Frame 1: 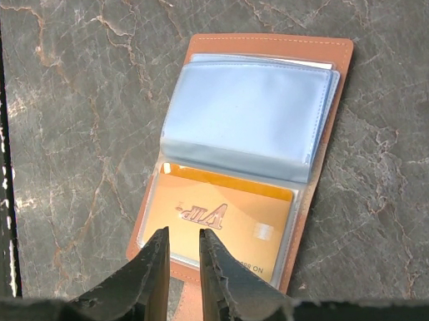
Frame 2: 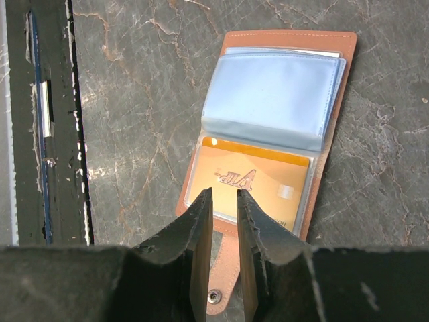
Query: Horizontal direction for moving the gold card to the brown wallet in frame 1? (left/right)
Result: right
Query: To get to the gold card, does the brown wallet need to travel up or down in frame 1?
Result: down
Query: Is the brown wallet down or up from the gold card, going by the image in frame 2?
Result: up
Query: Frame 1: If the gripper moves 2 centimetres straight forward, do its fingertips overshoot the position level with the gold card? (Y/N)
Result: N
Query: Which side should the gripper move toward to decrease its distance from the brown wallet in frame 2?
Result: right
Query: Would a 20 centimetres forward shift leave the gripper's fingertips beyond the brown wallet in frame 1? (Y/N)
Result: Y
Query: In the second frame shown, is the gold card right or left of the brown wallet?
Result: left
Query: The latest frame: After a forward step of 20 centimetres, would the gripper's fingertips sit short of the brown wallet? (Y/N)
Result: N
